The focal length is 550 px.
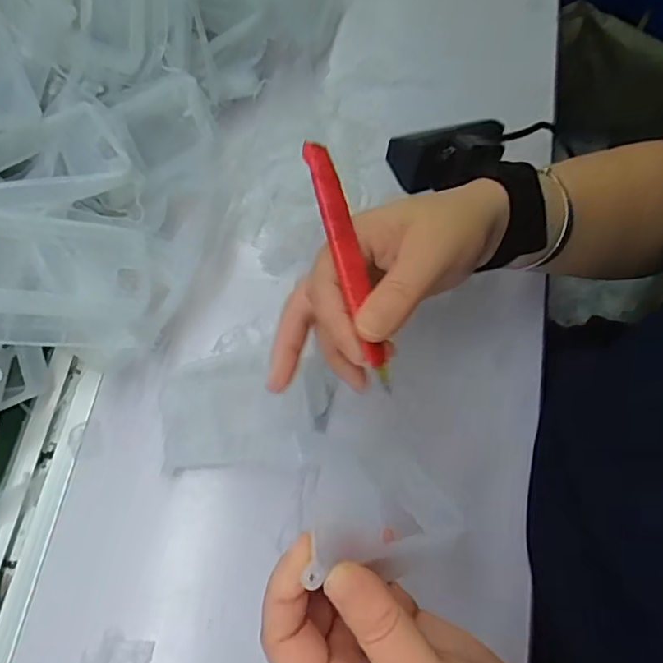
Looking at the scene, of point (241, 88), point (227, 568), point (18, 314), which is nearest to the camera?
point (18, 314)

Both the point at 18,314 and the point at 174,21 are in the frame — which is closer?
the point at 18,314

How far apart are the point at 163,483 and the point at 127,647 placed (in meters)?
0.094

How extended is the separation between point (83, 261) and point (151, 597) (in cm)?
21.0

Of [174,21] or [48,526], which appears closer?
[48,526]

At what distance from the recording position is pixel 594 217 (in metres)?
0.352

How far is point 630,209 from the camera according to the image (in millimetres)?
354

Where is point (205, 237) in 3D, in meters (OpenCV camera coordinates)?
(-0.090, -0.067, 0.393)

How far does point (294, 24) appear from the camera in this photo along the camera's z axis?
435 mm

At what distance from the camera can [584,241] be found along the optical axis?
36.0cm

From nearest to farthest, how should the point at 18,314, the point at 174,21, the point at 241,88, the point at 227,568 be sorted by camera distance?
the point at 18,314, the point at 227,568, the point at 174,21, the point at 241,88

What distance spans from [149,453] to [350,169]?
26.1cm

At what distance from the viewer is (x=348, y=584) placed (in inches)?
7.96

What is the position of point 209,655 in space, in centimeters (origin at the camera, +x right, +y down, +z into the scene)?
(-7.3, 19.3, 33.2)

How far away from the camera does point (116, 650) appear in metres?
0.323

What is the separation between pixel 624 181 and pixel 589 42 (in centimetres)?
52.6

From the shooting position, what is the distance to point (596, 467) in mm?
394

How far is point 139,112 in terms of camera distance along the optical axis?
1.241ft

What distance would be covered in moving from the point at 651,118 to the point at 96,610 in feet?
2.927

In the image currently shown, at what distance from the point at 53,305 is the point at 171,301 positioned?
0.071 meters

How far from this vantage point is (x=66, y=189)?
13.14 inches

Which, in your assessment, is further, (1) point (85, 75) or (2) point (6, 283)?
(1) point (85, 75)

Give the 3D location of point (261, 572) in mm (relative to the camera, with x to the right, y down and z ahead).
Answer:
(-44, 151, 349)
